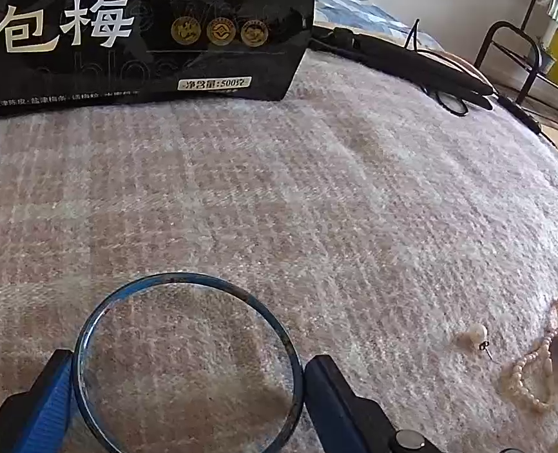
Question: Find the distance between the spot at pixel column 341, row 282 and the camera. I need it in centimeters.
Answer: 15.9 centimeters.

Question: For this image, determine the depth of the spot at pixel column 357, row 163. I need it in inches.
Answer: 8.9 inches.

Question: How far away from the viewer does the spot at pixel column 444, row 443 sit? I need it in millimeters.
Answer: 121 millimeters.

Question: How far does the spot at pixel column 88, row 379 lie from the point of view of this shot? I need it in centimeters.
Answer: 10.3 centimeters.

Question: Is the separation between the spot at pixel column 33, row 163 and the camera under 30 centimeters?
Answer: Yes.

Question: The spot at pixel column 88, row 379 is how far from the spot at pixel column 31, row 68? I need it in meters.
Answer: 0.164 meters.

